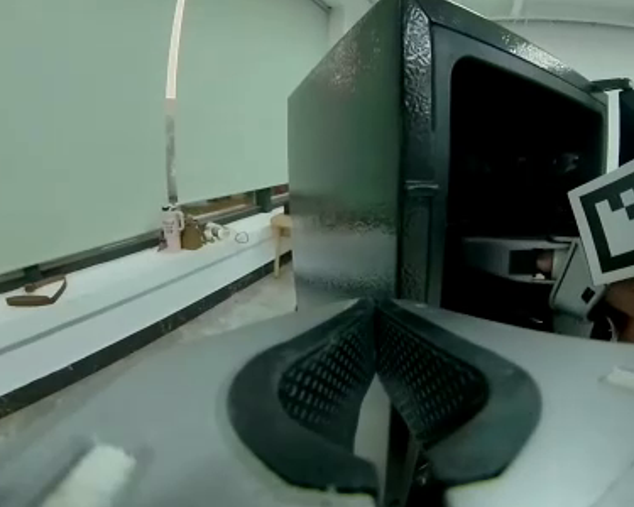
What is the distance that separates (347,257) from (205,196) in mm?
1694

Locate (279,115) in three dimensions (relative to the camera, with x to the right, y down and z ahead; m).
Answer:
(-0.361, -1.158, 1.997)

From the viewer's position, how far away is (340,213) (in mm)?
201

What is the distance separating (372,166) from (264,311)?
1.53m

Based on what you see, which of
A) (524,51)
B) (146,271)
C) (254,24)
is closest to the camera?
(524,51)

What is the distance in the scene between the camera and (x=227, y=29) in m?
1.32

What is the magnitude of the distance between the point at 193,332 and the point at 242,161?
1.18 m

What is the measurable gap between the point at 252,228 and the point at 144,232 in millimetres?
652

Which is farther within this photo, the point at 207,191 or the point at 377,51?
the point at 207,191

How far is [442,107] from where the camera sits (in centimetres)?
10.8

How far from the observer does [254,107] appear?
5.765ft

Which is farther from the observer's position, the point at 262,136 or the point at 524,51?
the point at 262,136

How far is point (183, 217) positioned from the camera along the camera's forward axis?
1.40m

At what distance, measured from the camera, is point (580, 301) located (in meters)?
0.12

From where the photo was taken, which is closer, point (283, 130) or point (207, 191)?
point (207, 191)

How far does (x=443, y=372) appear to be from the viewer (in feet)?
0.25

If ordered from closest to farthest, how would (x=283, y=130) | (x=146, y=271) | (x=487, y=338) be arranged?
(x=487, y=338)
(x=146, y=271)
(x=283, y=130)

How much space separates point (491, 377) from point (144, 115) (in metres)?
1.67

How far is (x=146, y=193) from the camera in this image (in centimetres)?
133.7

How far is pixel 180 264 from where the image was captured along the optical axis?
53.53 inches

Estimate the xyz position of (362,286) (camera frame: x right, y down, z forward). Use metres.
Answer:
(0.031, 0.024, 0.182)

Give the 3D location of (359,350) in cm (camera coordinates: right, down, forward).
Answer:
(1.6, 4.1, 10.7)

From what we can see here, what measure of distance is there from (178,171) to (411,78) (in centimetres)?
166.8
